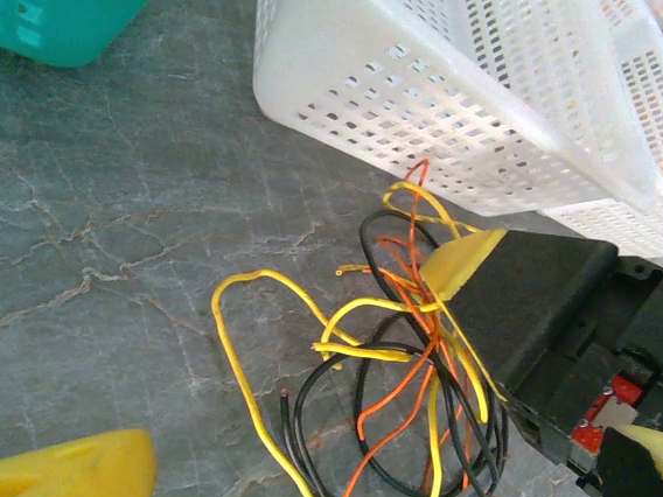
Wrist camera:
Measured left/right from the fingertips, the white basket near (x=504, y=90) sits 5 cm to the right.
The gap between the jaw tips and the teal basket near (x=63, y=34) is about 16 cm.
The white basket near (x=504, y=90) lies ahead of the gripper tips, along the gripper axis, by 12 cm.
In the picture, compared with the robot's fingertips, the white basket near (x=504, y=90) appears higher.
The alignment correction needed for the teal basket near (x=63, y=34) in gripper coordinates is 10 cm to the left and 8 cm up.
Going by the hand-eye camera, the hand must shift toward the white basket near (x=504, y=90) up.
